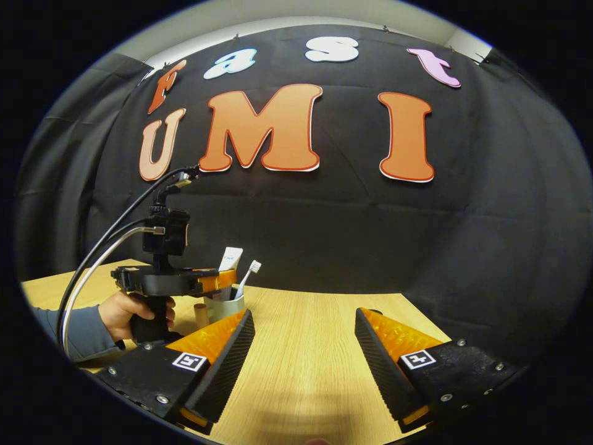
For this image, determine the depth of the short tan cylinder at pixel (x=201, y=314). (Unit: centimeters) Leave out the unit. -> 27.8
For this image, determine the depth of the desktop at pixel (x=306, y=364). (Unit: centimeters) Leave out the unit. -> 24.6
For this image, determine the depth of the spot at (x=406, y=196). (Unit: centimeters) Leave out the unit. -> 46.8
For this image, determine the depth of the spot at (x=315, y=307). (Unit: centimeters) Leave out the unit. -> 46.8
